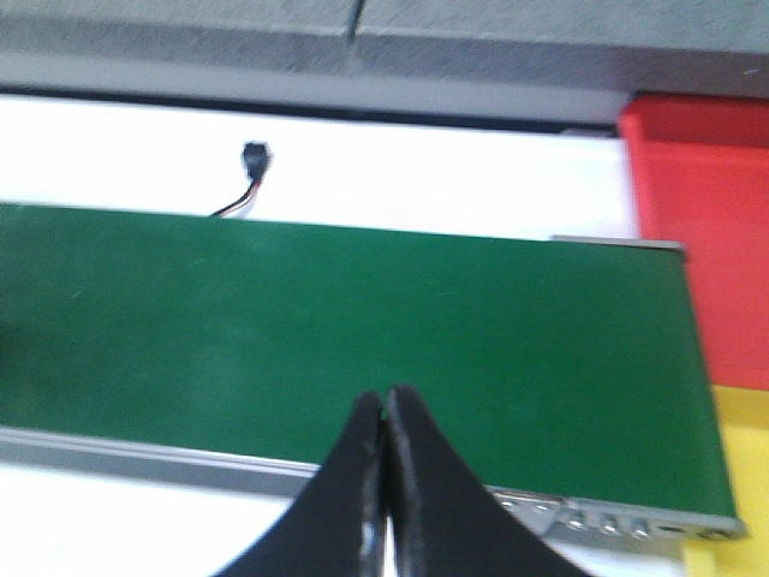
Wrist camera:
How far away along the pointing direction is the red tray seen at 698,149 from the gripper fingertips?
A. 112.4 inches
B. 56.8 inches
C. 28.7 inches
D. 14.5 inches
D.
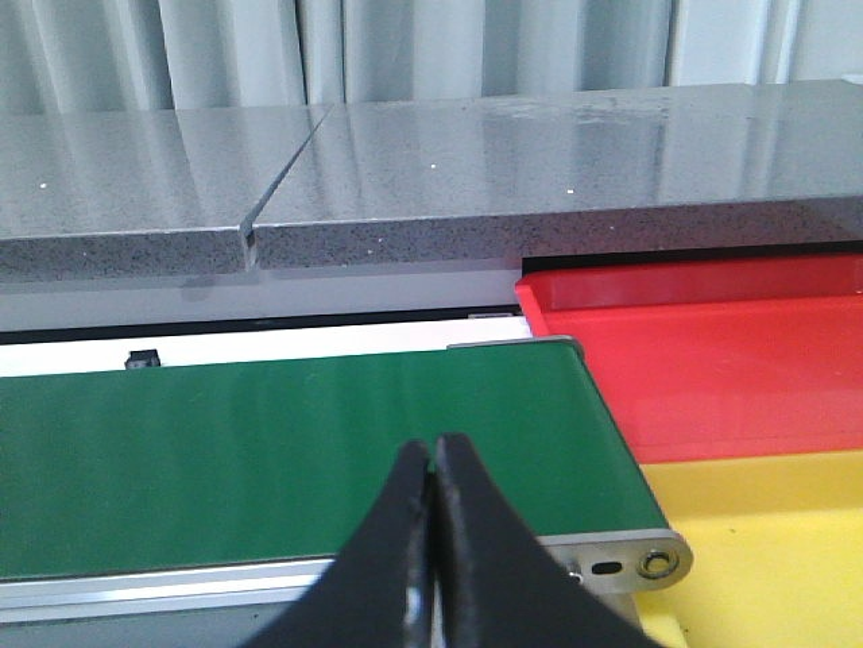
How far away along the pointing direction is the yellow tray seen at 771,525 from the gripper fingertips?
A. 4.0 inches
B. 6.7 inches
B.
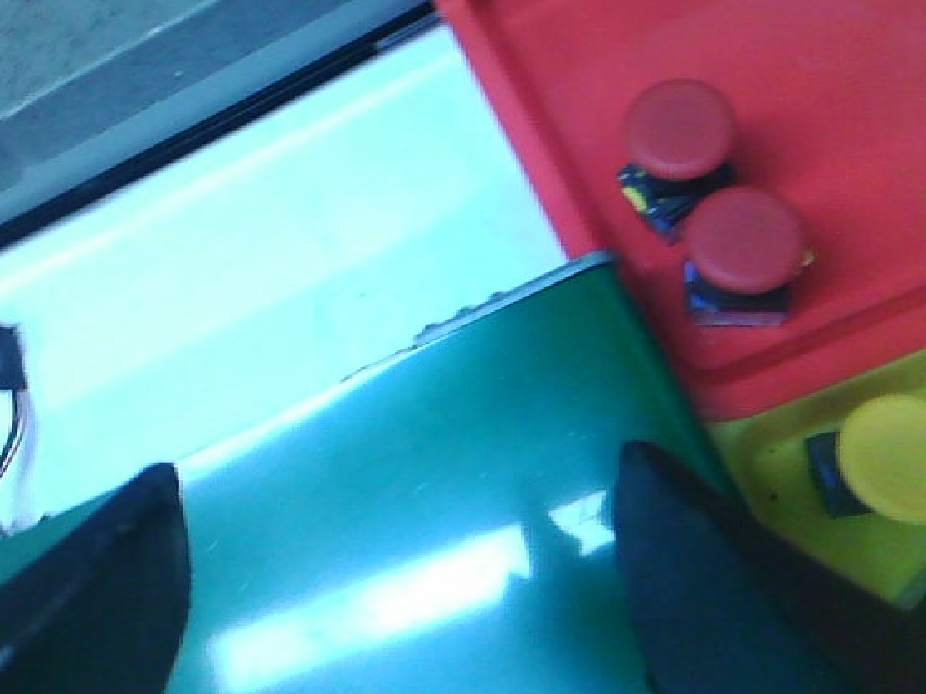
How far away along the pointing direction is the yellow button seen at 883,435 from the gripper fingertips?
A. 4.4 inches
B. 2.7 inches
A.
